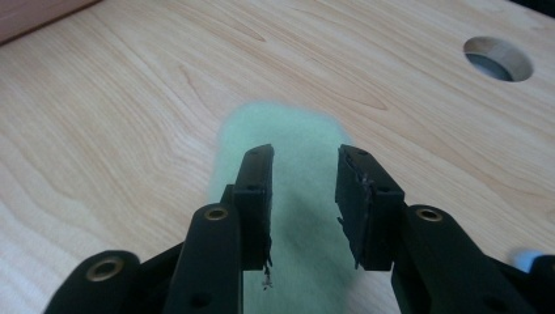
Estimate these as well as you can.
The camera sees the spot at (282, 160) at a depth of 11.4 cm.
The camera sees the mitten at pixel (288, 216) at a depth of 10.2 cm.
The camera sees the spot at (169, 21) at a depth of 21.0 cm.
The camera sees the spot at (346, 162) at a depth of 8.6 cm.
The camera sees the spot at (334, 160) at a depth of 11.5 cm.
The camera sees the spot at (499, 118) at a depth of 18.1 cm.
